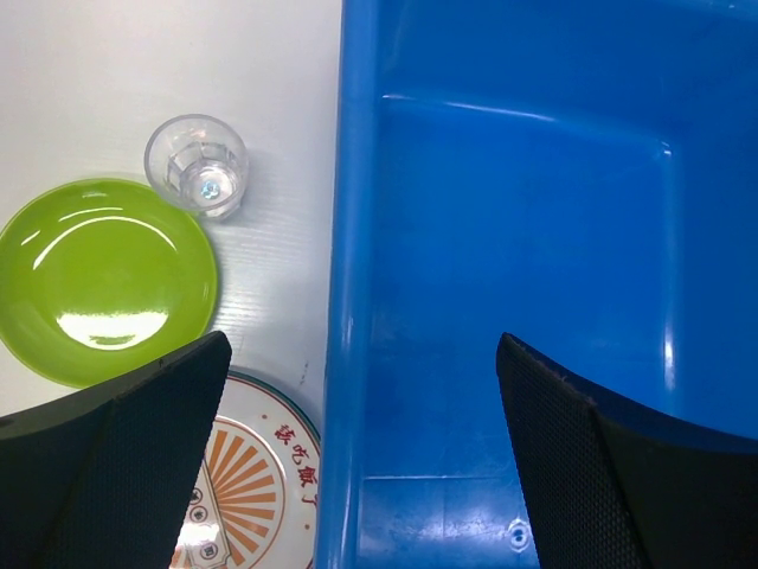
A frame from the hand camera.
The direction from the lime-green plate @ x=109, y=277 to the orange-patterned plate @ x=251, y=512 in the image: down or up? -> down
in this photo, which way does the lime-green plate @ x=109, y=277 have to slide to end up at the orange-patterned plate @ x=251, y=512: right or left? -> right
